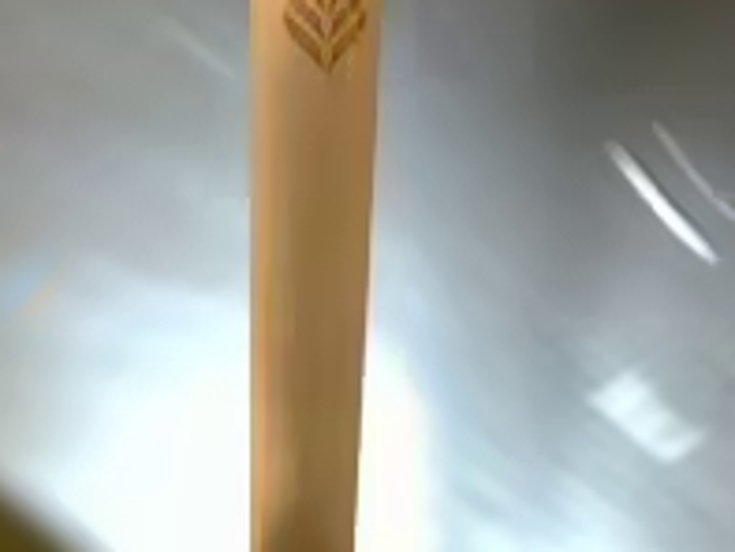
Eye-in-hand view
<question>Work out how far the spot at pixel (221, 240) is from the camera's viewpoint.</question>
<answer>14.4 centimetres</answer>
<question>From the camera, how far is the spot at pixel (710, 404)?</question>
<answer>13.9 centimetres</answer>
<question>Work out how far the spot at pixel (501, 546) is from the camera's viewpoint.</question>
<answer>15.1 centimetres</answer>
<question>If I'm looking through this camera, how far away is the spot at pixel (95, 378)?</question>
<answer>15.4 centimetres</answer>
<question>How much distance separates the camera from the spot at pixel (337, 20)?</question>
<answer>7.3 centimetres</answer>
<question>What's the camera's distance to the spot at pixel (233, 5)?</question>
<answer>13.3 centimetres</answer>
